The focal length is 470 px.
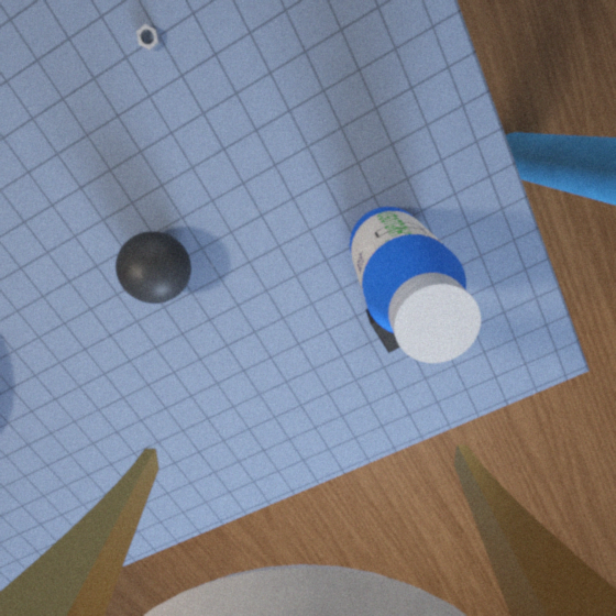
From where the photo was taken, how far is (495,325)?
293mm

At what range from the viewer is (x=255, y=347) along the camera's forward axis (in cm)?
29.9

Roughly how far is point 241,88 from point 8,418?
10.45 inches

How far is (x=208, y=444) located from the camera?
32.7 centimetres

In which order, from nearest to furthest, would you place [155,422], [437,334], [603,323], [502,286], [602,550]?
[437,334] → [502,286] → [155,422] → [603,323] → [602,550]

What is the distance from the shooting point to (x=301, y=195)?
26.4 centimetres

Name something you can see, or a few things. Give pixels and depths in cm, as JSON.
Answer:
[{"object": "ball", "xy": [153, 267], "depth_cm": 24.0}, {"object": "bottle", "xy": [414, 285], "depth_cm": 16.5}, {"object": "nut", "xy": [143, 32], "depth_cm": 23.3}]

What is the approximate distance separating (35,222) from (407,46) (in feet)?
0.740

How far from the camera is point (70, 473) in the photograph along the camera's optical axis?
337mm

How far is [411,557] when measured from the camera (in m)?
1.472

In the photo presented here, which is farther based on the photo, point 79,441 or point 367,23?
point 79,441

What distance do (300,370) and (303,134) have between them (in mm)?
144

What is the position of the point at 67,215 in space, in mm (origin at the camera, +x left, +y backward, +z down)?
(138, -269, -53)

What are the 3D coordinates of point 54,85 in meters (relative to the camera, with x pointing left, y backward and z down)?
(0.132, -0.244, -0.116)

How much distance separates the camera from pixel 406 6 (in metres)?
0.230

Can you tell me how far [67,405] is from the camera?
31.6 cm

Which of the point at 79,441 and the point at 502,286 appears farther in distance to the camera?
the point at 79,441

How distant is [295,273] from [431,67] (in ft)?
0.430
